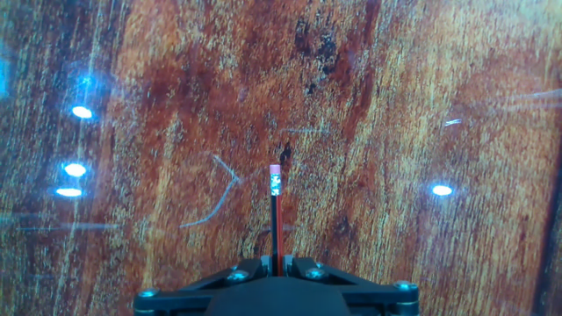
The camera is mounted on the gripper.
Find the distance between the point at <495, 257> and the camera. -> Approximately 31.0 centimeters.
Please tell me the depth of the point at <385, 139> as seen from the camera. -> Approximately 30.7 centimeters.
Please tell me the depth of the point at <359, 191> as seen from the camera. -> Approximately 30.9 centimeters.
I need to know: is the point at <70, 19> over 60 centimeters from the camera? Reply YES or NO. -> NO.
